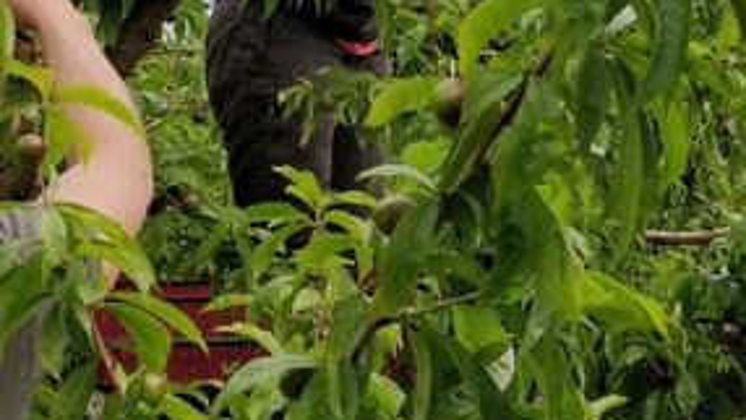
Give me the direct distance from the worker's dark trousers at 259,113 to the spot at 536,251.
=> 6.4 ft
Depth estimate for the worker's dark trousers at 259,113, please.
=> 13.0 ft
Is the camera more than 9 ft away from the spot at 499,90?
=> nope
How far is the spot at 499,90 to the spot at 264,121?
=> 6.5 ft
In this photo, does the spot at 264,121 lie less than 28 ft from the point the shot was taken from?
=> yep
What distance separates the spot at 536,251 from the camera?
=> 6.8 ft
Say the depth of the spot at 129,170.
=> 8.6 ft
